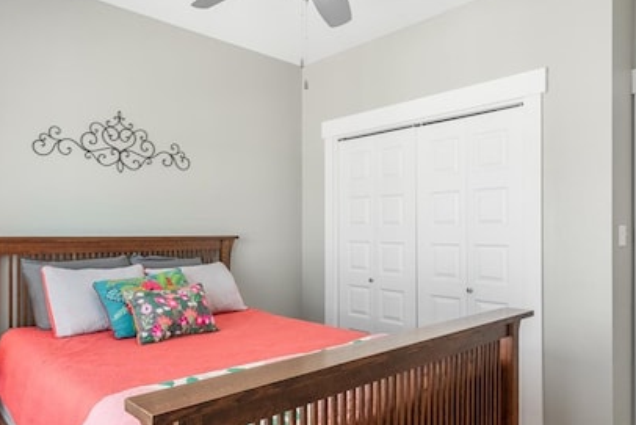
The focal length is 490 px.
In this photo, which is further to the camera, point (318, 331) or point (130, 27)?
point (130, 27)

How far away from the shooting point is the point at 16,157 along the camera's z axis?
2700 millimetres

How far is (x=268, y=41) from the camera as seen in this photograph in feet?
12.7

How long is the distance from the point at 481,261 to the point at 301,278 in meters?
1.66

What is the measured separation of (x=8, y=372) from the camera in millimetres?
2173

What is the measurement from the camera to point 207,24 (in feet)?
11.6

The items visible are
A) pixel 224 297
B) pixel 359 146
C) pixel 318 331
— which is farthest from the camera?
pixel 359 146

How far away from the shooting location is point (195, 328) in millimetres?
2477

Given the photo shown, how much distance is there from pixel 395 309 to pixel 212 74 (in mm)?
2254

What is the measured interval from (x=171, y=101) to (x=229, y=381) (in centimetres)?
280

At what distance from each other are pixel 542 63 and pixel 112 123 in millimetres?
2637

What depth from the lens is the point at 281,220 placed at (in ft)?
13.8

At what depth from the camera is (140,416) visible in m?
0.90

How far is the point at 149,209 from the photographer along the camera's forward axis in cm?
331

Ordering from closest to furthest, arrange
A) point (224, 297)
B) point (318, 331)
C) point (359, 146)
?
point (318, 331)
point (224, 297)
point (359, 146)

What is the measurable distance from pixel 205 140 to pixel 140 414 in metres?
2.98

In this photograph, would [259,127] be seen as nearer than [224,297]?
No

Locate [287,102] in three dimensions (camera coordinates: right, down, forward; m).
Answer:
(-0.28, -0.94, 4.32)

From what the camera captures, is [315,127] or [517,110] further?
[315,127]

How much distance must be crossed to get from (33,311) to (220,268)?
1.14 metres

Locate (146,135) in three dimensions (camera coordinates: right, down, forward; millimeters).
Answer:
(-1187, -524, 3316)

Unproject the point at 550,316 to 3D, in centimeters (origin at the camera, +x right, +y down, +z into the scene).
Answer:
(131, 60, 290)

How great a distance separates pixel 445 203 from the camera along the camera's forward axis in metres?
3.43
